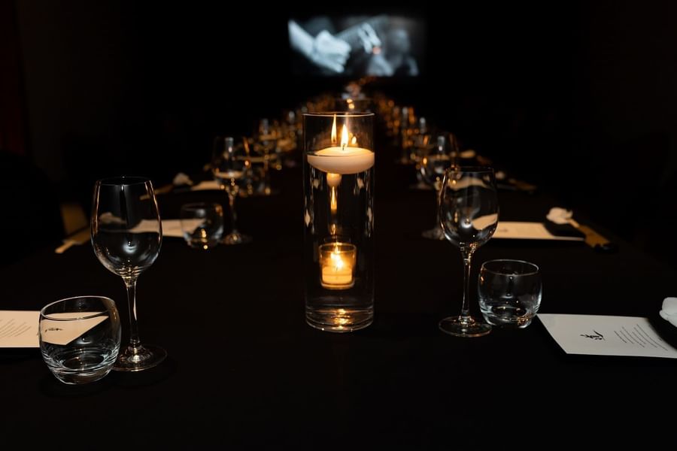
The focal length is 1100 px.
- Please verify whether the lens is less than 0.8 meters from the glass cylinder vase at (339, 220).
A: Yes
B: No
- B
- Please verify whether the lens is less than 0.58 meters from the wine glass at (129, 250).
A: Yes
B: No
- B
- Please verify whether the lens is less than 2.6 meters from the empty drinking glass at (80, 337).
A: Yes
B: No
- A
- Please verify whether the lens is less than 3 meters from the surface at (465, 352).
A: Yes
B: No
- A
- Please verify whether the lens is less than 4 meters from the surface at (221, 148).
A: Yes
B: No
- A
